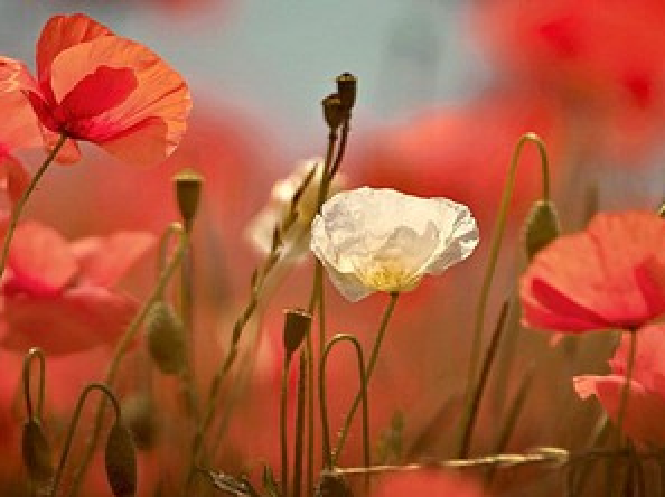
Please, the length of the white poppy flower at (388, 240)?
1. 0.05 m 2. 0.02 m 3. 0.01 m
1
